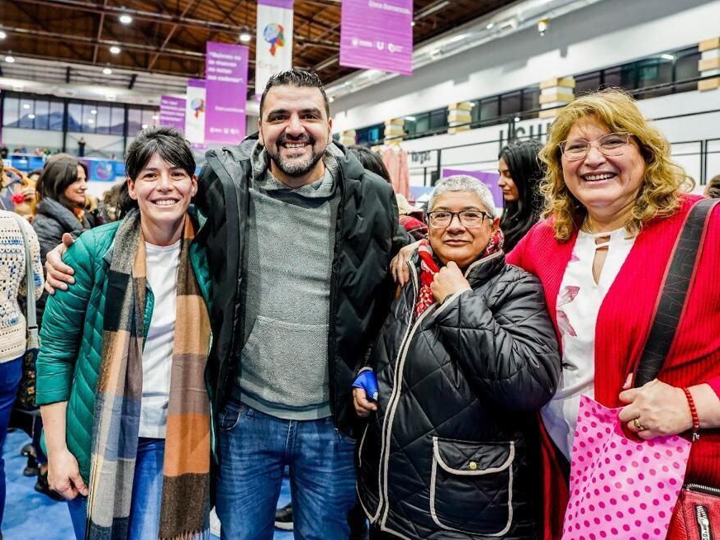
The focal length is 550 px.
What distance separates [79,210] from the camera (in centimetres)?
418

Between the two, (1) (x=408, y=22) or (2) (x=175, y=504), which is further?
(1) (x=408, y=22)

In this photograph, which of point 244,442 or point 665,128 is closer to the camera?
point 244,442

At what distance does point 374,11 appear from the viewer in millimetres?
6257

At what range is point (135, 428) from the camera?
1.79 metres

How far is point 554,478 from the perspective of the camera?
156 centimetres

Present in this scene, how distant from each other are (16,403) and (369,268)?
1.96m

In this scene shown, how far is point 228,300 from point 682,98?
33.0 feet

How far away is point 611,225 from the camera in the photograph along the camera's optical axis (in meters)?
1.51

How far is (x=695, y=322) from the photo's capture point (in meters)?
1.27

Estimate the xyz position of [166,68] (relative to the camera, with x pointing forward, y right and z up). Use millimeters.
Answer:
(21175, -7272, 7594)

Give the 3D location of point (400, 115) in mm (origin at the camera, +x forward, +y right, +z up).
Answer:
(16801, 1246, 4694)

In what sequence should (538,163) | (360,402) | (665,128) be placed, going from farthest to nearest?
(665,128)
(538,163)
(360,402)

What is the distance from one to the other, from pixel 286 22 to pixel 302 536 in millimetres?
7489

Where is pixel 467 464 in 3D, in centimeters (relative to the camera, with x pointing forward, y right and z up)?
(152, 30, -54)

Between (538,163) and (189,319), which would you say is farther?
(538,163)

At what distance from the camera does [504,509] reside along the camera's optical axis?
1.52m

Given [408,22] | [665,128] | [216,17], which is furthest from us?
[216,17]

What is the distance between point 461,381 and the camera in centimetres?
155

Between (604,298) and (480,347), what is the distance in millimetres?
339

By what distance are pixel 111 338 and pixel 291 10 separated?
24.2ft

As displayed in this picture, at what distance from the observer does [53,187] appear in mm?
3682

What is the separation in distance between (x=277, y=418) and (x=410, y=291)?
24.7 inches
